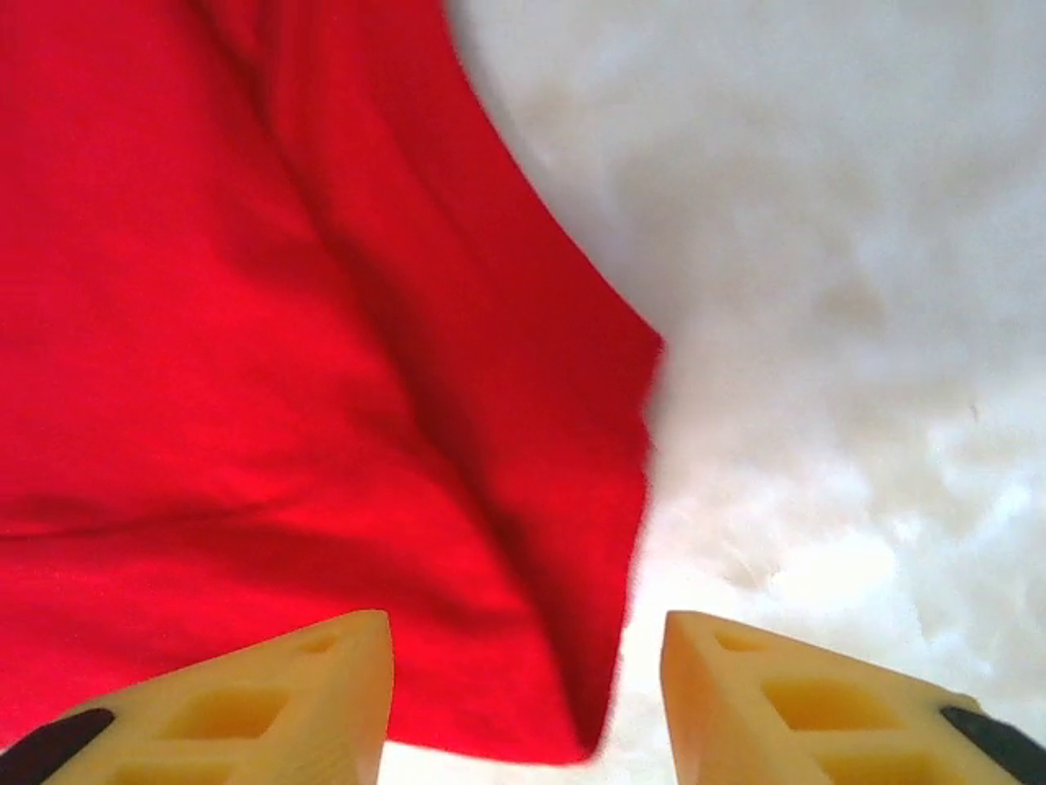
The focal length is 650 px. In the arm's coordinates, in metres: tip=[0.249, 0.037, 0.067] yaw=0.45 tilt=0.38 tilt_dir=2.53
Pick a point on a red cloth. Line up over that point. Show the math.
Red cloth: pixel (321, 376)
Spot straight below the gripper: (571, 524)
Offset right in the picture ≈ -0.060 m
Offset up in the picture ≈ 0.034 m
Picture right, in the arm's axes = (cos(yaw), sin(yaw)) = (cos(0.45), sin(0.45)) = (0.900, 0.435)
Picture up, in the arm's axes = (-sin(yaw), cos(yaw)) = (-0.435, 0.900)
Move = offset right × picture right + offset up × picture up = -0.060 × (0.900, 0.435) + 0.034 × (-0.435, 0.900) = (-0.069, 0.005) m
New position = tip + move = (0.249, 0.037) + (-0.069, 0.005) = (0.180, 0.042) m
Distance to move = √((-0.069)² + 0.005²) = 0.069 m
Already lined up (within 0.02 m)? 0.069 ≥ 0.02, so no
